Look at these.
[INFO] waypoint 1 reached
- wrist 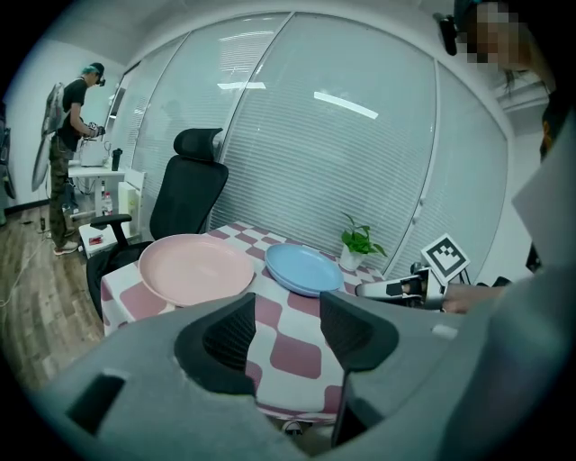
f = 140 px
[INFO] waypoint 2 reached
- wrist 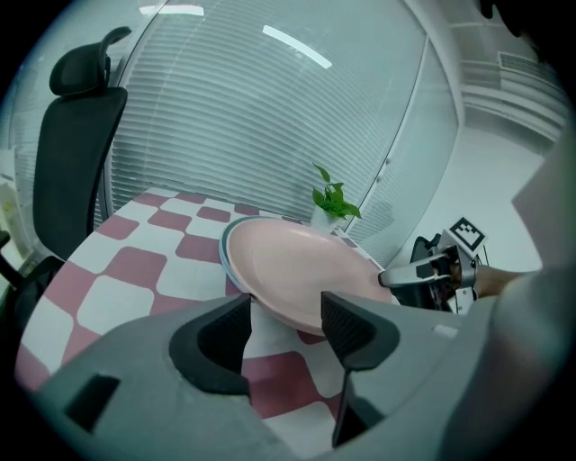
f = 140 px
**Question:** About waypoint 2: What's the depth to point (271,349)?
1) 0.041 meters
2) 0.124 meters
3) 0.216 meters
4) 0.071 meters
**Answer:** 2

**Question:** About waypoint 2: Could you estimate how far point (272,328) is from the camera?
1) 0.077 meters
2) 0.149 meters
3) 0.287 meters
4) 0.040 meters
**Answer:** 2

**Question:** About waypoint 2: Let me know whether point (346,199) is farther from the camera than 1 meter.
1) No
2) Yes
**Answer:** 1

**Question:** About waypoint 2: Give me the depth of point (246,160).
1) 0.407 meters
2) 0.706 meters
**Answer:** 1

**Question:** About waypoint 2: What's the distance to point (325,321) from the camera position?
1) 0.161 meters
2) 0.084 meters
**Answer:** 2

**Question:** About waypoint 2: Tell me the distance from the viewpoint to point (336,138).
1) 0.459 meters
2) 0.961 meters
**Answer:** 1

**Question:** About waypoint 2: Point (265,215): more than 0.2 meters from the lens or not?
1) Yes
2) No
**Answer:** 1

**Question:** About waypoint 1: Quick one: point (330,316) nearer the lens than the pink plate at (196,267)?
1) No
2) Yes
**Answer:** 2

